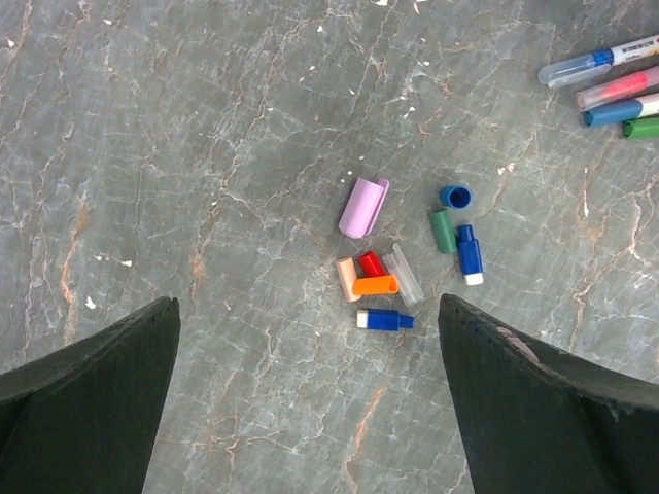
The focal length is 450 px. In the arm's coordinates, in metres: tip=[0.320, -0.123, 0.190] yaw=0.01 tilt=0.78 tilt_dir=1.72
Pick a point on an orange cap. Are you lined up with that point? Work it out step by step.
Orange cap: at (380, 285)
Spot straight below the gripper: (344, 246)
Offset right in the picture ~ 0.027 m
Offset up in the picture ~ -0.025 m
Picture right, in the arm's axes = (cos(yaw), sin(yaw)) = (cos(0.01), sin(0.01)) = (1.000, 0.010)
Picture up, in the arm's axes = (-sin(yaw), cos(yaw)) = (-0.010, 1.000)
Move = offset right * picture right + offset up * picture up = 0.027 * (1.000, 0.010) + (-0.025) * (-0.010, 1.000) = (0.027, -0.025) m
Target = tip + move = (0.320, -0.123) + (0.027, -0.025) = (0.347, -0.148) m
Distance to move = sqrt(0.027**2 + (-0.025)**2) = 0.037 m
Lined up (within 0.02 m)? 0.037 >= 0.02, so no
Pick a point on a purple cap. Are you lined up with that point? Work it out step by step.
Purple cap: at (368, 195)
Spot straight below the gripper: (344, 246)
Offset right in the picture ~ 0.017 m
Offset up in the picture ~ 0.037 m
Picture right, in the arm's axes = (cos(yaw), sin(yaw)) = (cos(0.01), sin(0.01)) = (1.000, 0.010)
Picture up, in the arm's axes = (-sin(yaw), cos(yaw)) = (-0.010, 1.000)
Move = offset right * picture right + offset up * picture up = 0.017 * (1.000, 0.010) + 0.037 * (-0.010, 1.000) = (0.017, 0.037) m
Target = tip + move = (0.320, -0.123) + (0.017, 0.037) = (0.337, -0.086) m
Distance to move = sqrt(0.017**2 + 0.037**2) = 0.041 m
Lined up (within 0.02 m)? 0.041 >= 0.02, so no
